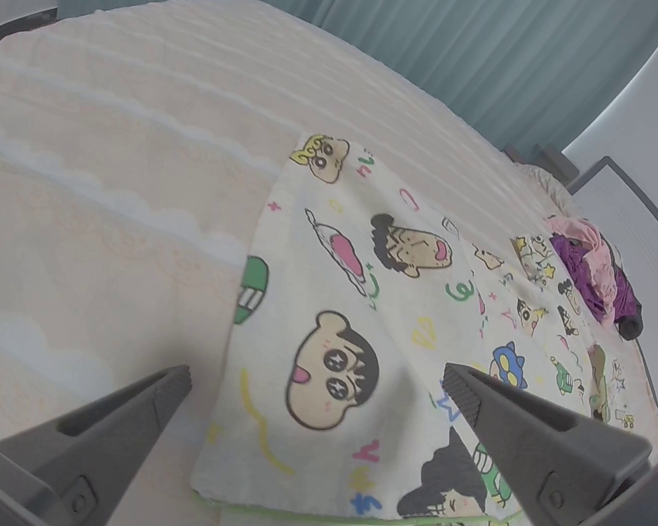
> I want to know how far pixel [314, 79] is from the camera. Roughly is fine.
Roughly 33 centimeters.
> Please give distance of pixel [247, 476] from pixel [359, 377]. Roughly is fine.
6 centimeters or so.
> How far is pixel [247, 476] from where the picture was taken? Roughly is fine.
Around 7 centimeters.
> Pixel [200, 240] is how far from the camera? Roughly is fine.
It's 12 centimeters away.
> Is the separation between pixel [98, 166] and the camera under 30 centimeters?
Yep
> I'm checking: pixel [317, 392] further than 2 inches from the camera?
Yep
